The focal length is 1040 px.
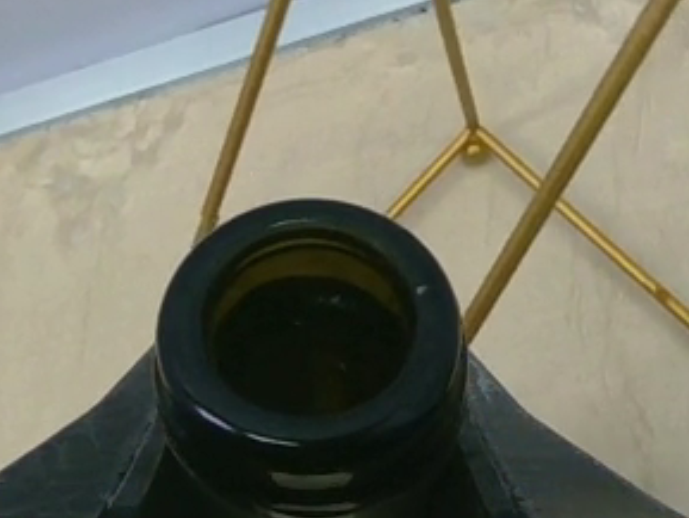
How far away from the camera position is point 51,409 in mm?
417

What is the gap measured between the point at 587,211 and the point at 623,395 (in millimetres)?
69

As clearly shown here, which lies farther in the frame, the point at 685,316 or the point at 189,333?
the point at 685,316

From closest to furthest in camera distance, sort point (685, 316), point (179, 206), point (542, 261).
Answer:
point (685, 316)
point (542, 261)
point (179, 206)

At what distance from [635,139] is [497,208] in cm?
5.8

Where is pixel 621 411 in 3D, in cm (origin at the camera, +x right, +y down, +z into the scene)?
(9.6, 5.3, 36.5)

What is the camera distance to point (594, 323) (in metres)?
0.376

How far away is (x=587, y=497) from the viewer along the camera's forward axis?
80 mm

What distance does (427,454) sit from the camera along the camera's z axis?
8.8 cm

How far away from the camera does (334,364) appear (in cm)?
10.8

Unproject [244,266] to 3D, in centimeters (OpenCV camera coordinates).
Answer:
(-0.9, 0.1, 9.6)

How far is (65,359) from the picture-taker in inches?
16.62

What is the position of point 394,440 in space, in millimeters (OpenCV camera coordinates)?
(4, 15, 85)

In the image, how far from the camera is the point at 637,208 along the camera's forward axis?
384 mm

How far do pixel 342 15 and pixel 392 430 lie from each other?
376 mm

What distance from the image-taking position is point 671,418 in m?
0.360

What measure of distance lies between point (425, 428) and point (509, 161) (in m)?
0.320

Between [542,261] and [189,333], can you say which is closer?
[189,333]

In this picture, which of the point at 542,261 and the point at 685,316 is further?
the point at 542,261

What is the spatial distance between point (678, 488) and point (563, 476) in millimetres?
290

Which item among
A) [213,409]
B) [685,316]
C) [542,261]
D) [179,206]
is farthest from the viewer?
[179,206]

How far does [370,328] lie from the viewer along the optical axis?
0.334ft

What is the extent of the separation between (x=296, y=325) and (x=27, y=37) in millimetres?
389
